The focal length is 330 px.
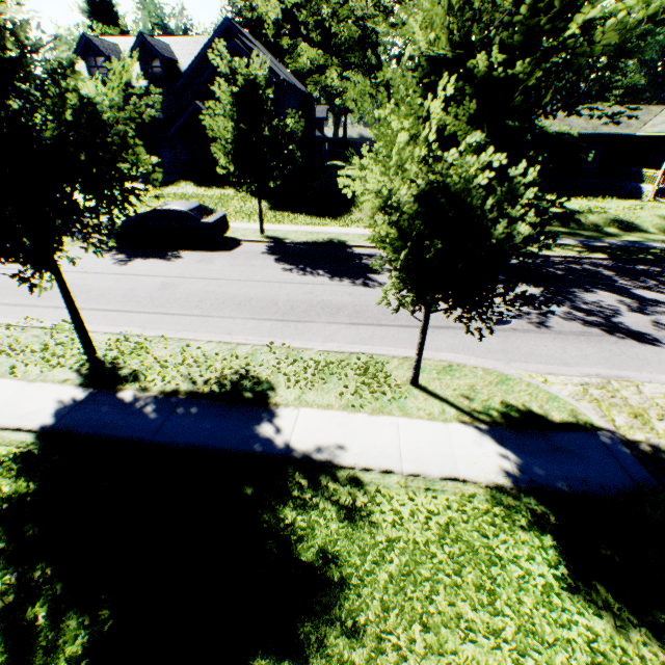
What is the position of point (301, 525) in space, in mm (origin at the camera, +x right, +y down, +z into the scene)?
(-381, 2393, 4129)

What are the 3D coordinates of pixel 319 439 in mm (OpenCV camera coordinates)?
(-213, 1747, 5453)

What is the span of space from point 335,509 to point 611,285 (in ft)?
42.7

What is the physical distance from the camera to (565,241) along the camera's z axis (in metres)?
16.6

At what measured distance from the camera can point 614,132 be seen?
26.2 metres

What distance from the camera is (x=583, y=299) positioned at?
10680mm

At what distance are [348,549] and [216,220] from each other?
1431 centimetres

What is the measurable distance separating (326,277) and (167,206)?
8488 millimetres

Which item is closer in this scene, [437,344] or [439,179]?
[439,179]

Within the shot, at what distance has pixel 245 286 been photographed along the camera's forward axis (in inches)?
440

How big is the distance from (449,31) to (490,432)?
5.57 meters

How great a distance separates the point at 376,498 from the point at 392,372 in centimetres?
290

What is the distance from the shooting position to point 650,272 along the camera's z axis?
516 inches

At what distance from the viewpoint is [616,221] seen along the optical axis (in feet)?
64.4

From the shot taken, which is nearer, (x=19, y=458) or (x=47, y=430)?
(x=19, y=458)

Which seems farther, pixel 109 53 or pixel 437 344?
pixel 109 53

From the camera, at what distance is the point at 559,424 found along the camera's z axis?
5816mm

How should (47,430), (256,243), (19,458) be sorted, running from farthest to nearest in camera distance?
(256,243) → (47,430) → (19,458)

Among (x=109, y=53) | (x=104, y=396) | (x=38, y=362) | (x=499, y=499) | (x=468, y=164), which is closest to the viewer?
(x=468, y=164)

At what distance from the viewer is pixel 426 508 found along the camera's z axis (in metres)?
4.44

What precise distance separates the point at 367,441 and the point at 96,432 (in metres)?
4.47

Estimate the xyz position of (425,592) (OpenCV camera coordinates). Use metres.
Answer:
(1.00, 2.79, 3.56)

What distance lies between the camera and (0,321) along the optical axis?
8.62 metres
